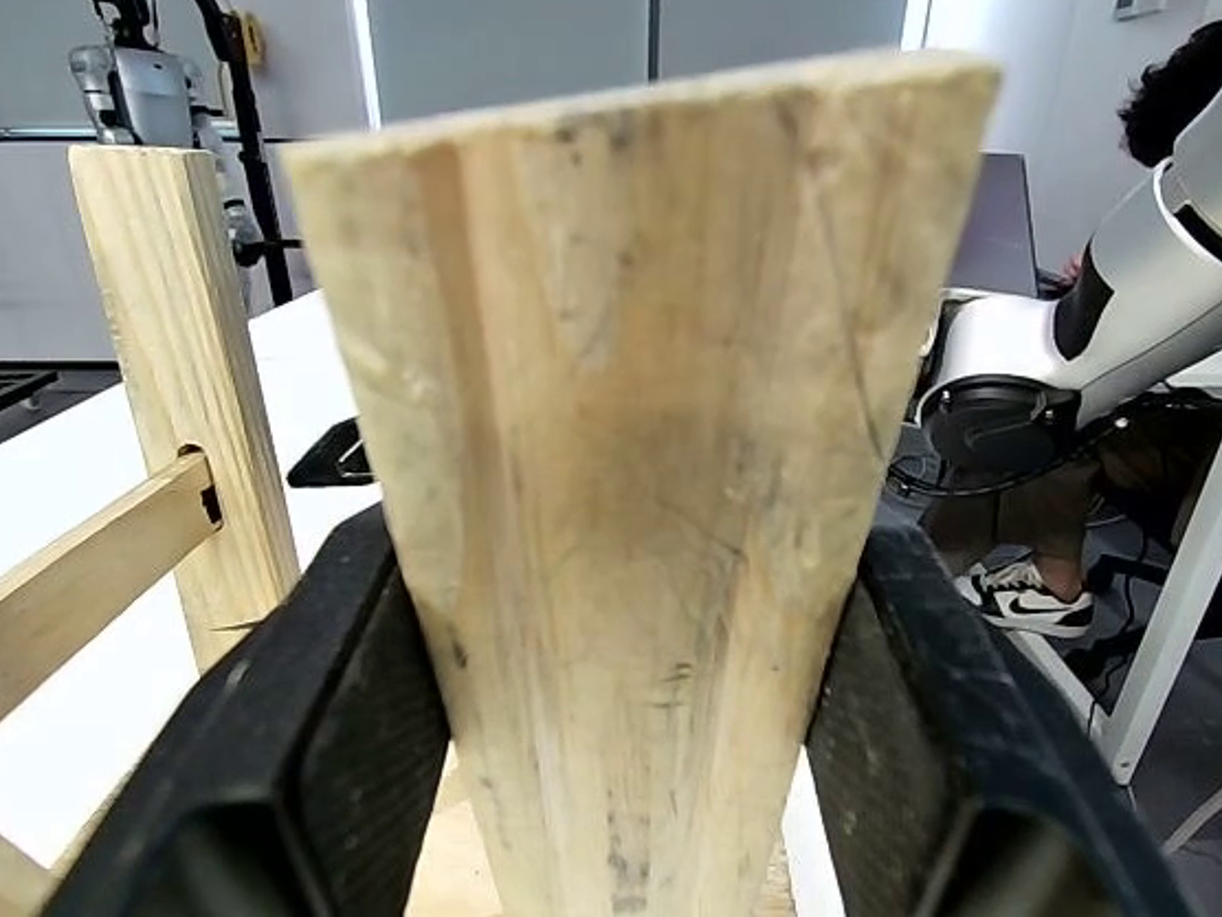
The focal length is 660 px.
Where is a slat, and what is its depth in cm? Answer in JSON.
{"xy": [16, 632], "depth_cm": 14.6}
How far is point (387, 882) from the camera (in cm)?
6.4
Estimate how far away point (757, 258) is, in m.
0.053
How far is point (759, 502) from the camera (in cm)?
6.2
